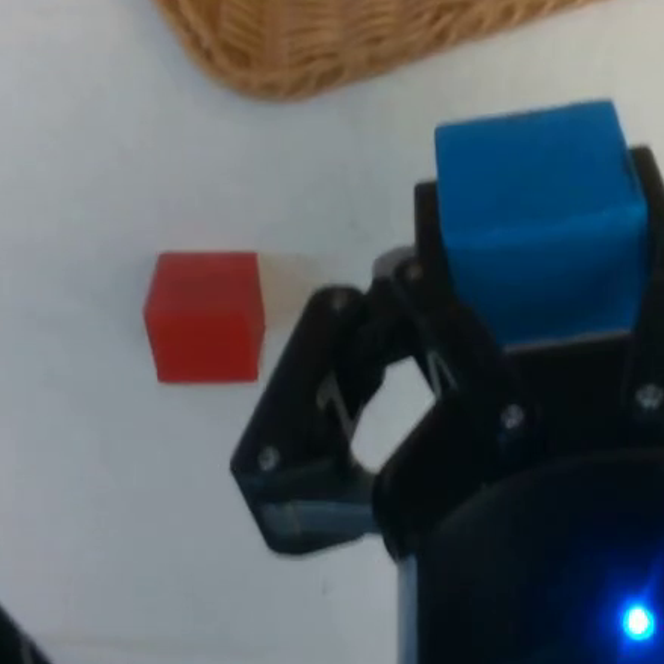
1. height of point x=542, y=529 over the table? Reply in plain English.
Measured up from the table, point x=542, y=529 is at 32.2 cm.
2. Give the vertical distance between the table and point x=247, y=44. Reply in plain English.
Point x=247, y=44 is 4.9 cm above the table.
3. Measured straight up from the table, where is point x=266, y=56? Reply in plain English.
Relative to the table, the height of point x=266, y=56 is 4.9 cm.
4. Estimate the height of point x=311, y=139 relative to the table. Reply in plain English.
Measured up from the table, point x=311, y=139 is at 0.0 cm.
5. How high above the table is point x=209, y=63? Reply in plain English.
Relative to the table, the height of point x=209, y=63 is 6.1 cm.
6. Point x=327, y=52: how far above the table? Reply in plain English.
Point x=327, y=52 is 5.3 cm above the table.
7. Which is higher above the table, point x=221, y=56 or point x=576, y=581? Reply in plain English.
Of point x=221, y=56 and point x=576, y=581, point x=576, y=581 is higher.
